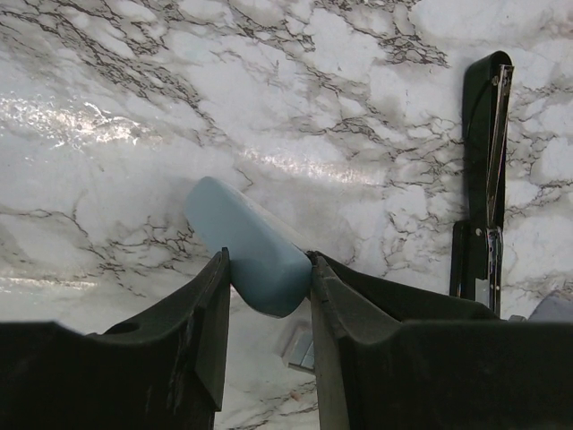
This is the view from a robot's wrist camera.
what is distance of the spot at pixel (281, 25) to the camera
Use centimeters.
That's 23.4 centimeters.
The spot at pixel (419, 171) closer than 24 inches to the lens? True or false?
true
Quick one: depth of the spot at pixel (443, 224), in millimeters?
Around 307 millimeters.
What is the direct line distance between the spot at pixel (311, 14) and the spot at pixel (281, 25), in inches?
Estimated: 0.9 inches.
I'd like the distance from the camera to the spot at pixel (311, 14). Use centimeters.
24.1 centimeters, roughly.
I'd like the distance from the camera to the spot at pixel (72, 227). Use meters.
Approximately 0.206 meters.
